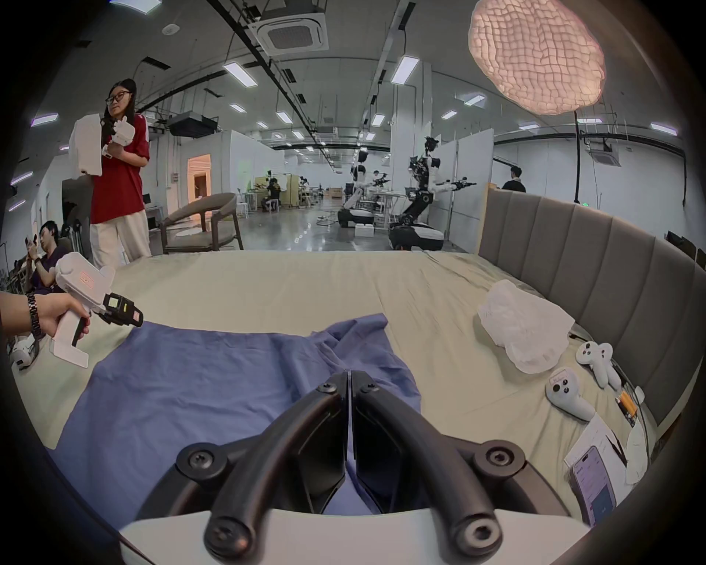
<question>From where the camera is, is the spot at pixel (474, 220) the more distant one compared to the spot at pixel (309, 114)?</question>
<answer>Nope</answer>
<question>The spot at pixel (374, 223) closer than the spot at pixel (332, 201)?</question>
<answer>Yep</answer>
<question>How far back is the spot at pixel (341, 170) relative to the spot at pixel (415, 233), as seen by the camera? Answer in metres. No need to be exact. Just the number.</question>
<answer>4.3</answer>
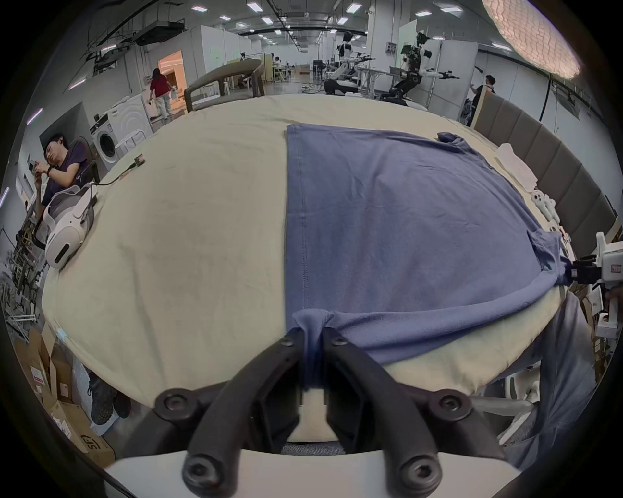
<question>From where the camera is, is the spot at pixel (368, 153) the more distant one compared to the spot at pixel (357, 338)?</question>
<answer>Yep</answer>
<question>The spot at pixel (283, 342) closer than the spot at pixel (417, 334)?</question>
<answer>Yep</answer>
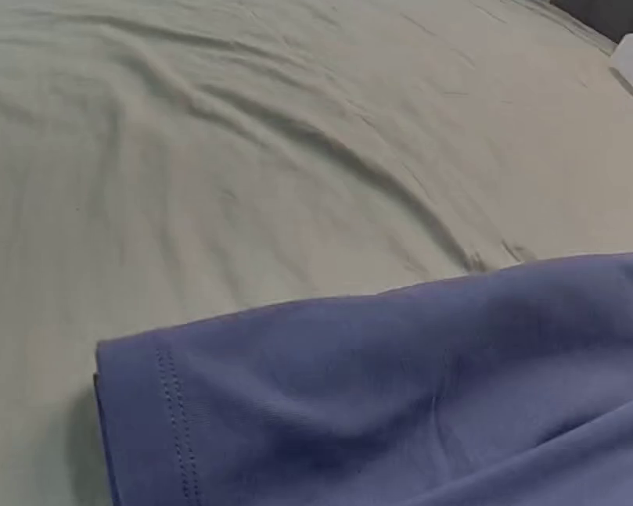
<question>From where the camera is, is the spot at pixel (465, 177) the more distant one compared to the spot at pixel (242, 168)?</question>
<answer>Yep</answer>
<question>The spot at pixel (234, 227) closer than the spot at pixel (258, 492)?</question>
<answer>Nope</answer>
